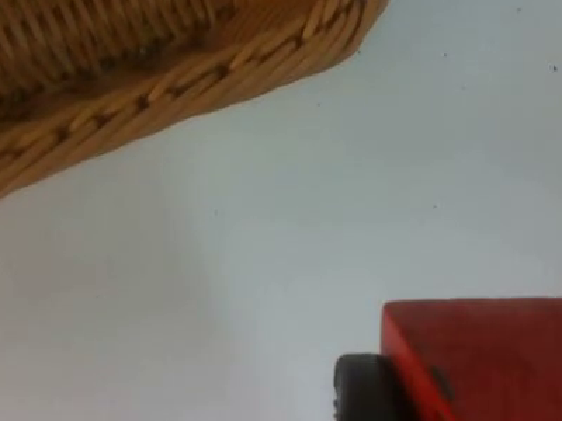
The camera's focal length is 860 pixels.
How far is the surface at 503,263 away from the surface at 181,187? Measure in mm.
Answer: 115 mm
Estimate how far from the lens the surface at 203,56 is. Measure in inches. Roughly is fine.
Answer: 9 in
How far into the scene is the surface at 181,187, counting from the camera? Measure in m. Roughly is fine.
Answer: 0.29 m
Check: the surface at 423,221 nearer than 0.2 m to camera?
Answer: no
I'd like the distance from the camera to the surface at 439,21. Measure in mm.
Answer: 314 mm
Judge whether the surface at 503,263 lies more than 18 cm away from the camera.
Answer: yes
